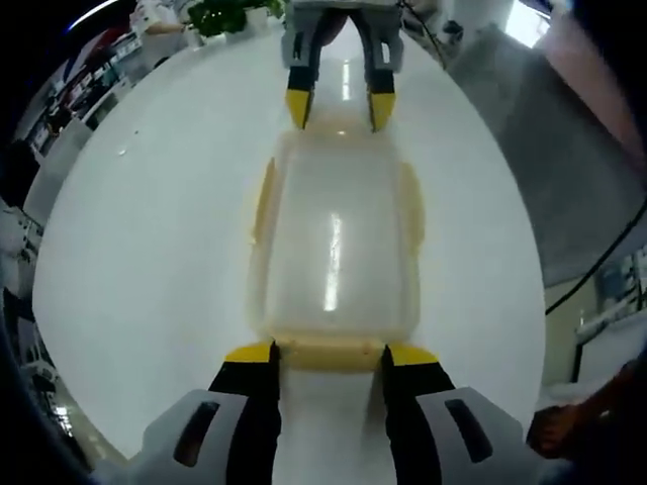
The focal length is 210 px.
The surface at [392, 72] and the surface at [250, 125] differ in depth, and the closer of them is the surface at [392, 72].
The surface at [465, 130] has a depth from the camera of 20.4 centimeters.
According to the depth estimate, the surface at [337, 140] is 18.8 centimeters from the camera.
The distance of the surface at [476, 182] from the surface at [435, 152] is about 5.2 centimeters.
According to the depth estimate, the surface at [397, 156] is 18.1 centimeters from the camera.
